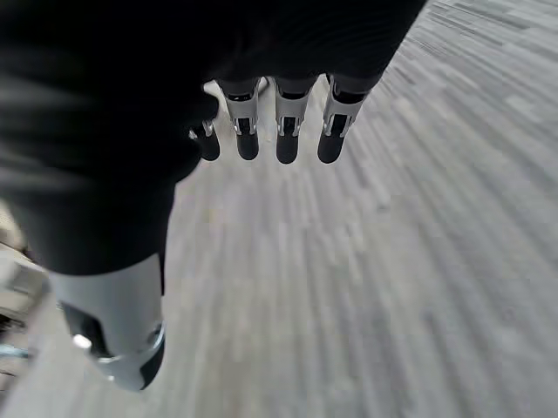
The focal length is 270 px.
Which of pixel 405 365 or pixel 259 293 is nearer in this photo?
pixel 405 365

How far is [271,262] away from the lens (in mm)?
1009

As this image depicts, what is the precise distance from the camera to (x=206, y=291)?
1.194 metres

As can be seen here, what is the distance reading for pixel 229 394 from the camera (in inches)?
33.12

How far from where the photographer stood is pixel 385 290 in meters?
0.679

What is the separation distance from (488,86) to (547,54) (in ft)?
0.469

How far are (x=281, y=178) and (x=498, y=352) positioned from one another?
0.926 m

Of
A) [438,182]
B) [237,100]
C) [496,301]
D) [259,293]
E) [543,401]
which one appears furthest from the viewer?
[259,293]

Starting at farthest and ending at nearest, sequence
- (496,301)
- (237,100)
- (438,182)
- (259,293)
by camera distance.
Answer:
1. (259,293)
2. (438,182)
3. (496,301)
4. (237,100)

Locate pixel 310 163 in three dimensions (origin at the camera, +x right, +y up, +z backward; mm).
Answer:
(190, 244, -1144)

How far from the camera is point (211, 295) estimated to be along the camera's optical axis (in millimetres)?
1153

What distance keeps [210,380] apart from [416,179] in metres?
0.899

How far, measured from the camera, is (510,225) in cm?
57.4

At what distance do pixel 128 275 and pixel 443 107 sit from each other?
1021mm

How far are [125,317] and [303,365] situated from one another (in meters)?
0.767

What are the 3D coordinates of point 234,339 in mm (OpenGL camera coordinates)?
(-106, -404, -946)

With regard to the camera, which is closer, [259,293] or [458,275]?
[458,275]

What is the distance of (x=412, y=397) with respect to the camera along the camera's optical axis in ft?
1.772

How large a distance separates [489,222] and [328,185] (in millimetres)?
497

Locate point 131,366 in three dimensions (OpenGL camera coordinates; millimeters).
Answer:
(-31, -34, -64)

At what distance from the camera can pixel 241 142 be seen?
163mm

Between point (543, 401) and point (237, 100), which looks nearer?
point (237, 100)

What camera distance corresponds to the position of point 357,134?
1.031m
